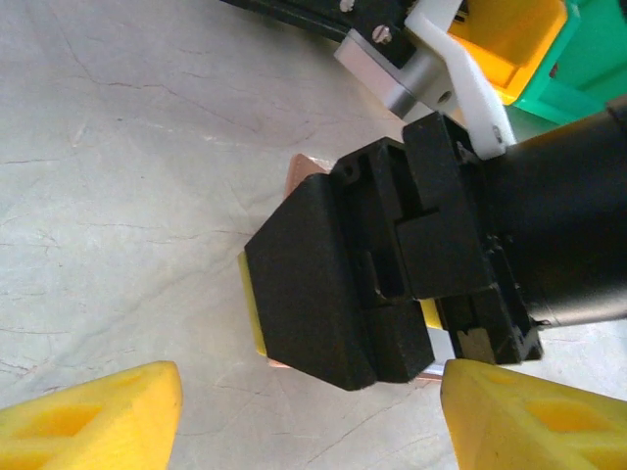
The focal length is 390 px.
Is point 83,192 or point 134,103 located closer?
point 83,192

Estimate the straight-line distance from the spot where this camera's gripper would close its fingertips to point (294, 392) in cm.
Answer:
12.8

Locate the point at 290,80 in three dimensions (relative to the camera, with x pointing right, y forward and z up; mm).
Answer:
(-12, 260, 105)

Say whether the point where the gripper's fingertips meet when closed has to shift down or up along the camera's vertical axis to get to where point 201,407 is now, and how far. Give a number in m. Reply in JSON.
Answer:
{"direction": "down", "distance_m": 0.050}

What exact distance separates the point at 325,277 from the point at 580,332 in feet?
1.034

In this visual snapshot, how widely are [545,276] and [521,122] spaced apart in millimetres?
315

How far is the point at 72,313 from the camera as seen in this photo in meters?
0.177

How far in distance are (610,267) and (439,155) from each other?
0.048 meters

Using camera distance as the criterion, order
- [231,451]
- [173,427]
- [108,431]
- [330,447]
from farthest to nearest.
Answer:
1. [330,447]
2. [231,451]
3. [173,427]
4. [108,431]

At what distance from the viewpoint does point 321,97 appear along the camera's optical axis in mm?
268

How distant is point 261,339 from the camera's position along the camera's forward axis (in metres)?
0.124

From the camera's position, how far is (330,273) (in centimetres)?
10.3

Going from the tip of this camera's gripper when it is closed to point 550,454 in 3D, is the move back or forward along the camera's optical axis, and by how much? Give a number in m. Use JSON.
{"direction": "back", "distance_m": 0.038}

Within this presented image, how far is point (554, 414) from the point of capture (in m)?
0.071

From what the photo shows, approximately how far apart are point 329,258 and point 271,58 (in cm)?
20.2

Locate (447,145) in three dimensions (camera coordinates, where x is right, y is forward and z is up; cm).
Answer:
(3.1, 8.6, 2.0)

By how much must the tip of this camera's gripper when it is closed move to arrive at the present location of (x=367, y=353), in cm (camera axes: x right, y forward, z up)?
(1.5, 0.9, 0.4)

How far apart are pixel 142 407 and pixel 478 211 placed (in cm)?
8.9

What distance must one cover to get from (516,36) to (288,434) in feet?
1.086

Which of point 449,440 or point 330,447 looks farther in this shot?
point 449,440

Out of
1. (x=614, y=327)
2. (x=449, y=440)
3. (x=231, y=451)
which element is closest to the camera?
(x=231, y=451)

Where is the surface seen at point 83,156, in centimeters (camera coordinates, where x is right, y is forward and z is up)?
(-11.5, 19.6, 4.1)

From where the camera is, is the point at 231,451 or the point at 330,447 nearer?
the point at 231,451

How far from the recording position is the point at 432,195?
8.8 centimetres

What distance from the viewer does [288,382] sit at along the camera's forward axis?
0.688ft

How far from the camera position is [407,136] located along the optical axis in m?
0.092

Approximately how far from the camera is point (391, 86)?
136 mm
